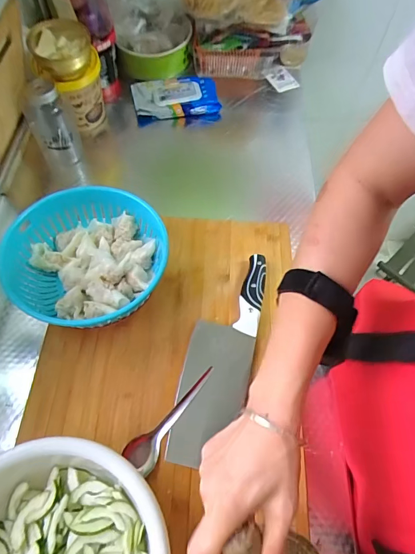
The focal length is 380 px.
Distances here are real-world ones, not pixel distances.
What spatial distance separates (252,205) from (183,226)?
1.194 feet

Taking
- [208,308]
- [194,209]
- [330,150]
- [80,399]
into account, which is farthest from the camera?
[330,150]

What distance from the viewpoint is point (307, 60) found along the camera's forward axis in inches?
33.80

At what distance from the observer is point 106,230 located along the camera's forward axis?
22.19 inches

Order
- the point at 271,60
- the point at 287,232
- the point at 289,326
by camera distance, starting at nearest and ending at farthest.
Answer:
the point at 289,326 < the point at 287,232 < the point at 271,60

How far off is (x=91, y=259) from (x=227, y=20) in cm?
54.9

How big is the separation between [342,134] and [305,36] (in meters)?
0.448

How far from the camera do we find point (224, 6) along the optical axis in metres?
0.698

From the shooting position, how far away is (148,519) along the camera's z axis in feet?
1.210

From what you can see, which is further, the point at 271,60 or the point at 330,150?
the point at 330,150

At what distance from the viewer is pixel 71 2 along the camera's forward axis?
2.134 ft

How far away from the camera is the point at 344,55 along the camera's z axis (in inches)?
35.59

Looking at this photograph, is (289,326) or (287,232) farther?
(287,232)

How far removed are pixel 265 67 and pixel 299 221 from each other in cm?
38.8

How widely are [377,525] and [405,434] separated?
122mm

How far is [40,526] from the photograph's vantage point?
39.6 cm

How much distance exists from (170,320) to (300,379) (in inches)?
11.00

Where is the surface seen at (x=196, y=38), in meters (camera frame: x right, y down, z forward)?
(-0.022, -0.503, 0.791)

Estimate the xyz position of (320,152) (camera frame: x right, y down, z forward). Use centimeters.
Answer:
(36.1, -39.8, 120.0)

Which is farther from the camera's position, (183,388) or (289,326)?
(183,388)

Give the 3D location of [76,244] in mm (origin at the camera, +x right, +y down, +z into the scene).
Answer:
(-191, -47, 546)

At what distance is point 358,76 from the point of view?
98.6cm

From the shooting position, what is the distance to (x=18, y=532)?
392 mm
